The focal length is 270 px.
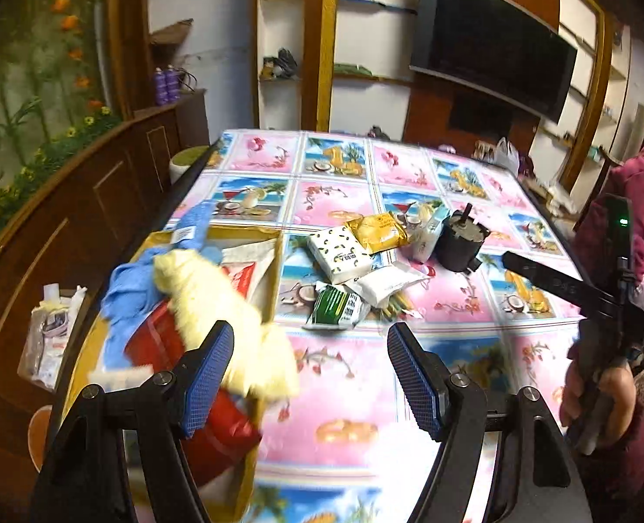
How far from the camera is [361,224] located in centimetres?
35.5

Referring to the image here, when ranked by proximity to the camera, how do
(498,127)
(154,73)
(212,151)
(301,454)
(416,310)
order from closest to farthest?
(301,454) < (416,310) < (212,151) < (154,73) < (498,127)

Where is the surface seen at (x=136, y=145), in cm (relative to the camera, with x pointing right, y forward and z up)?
(-89.8, 98.5, 57.0)

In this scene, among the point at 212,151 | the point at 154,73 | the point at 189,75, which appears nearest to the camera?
the point at 212,151

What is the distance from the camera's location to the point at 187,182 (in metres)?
0.451

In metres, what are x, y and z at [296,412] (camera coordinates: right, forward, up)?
(-0.021, 0.208, -0.133)

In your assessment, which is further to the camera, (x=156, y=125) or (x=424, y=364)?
(x=156, y=125)

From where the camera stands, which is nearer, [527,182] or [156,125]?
[156,125]

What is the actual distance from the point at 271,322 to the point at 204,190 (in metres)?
0.325

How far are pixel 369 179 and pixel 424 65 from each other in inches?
46.81

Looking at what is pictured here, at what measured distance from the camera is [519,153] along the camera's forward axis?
148.8 centimetres

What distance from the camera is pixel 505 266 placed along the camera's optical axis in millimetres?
218

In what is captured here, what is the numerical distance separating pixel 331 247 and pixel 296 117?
1414mm

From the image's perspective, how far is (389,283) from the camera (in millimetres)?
280

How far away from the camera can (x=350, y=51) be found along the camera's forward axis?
1.178m

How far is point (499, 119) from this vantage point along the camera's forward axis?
4.449 feet

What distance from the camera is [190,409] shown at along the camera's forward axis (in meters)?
0.064

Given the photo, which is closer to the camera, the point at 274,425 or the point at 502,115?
the point at 274,425

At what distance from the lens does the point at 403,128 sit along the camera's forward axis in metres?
1.520

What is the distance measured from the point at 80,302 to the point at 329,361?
67.7 centimetres

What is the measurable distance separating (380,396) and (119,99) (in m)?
1.426

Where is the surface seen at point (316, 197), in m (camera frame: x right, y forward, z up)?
(-0.008, 0.438, 0.107)

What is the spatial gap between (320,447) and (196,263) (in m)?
0.187
